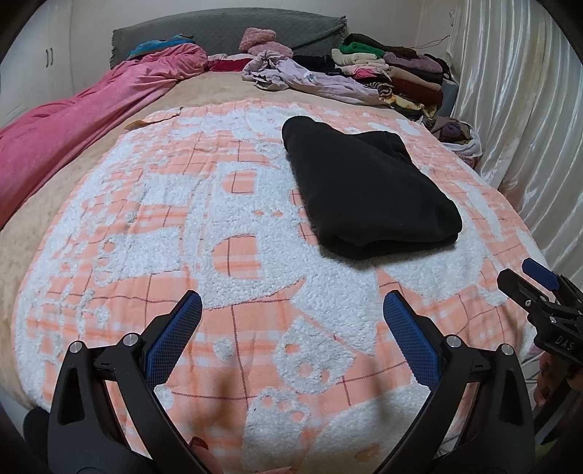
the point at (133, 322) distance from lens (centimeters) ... 14.2
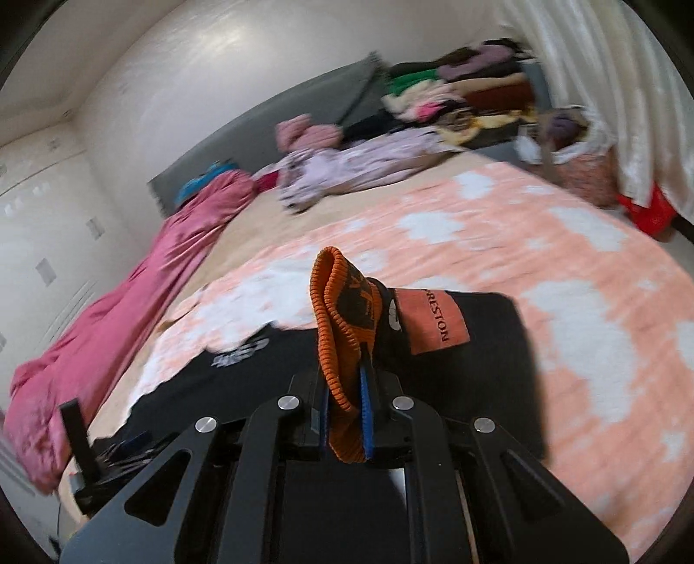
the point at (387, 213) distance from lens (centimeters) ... 55.0
